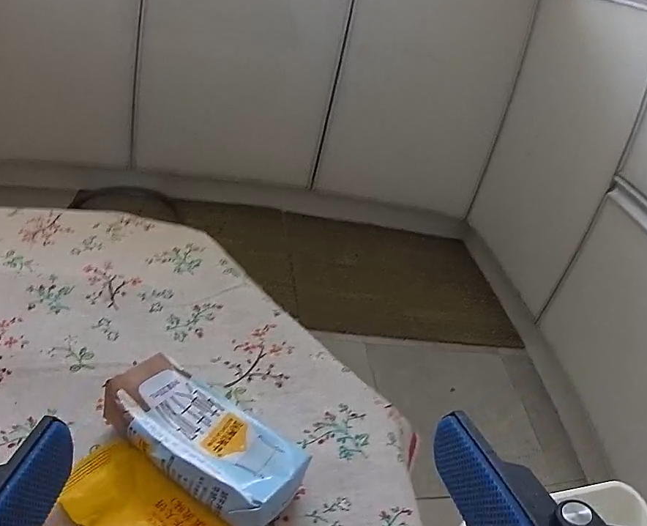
Question: Would you say pixel 107,477 or pixel 140,316 is farther from the camera?
Answer: Pixel 140,316.

Question: Between pixel 228,513 and pixel 256,198, which is at greater depth?
Answer: Pixel 256,198.

Question: Quick one: pixel 11,45 nearer the lens than pixel 62,168? (yes/no)
Answer: Yes.

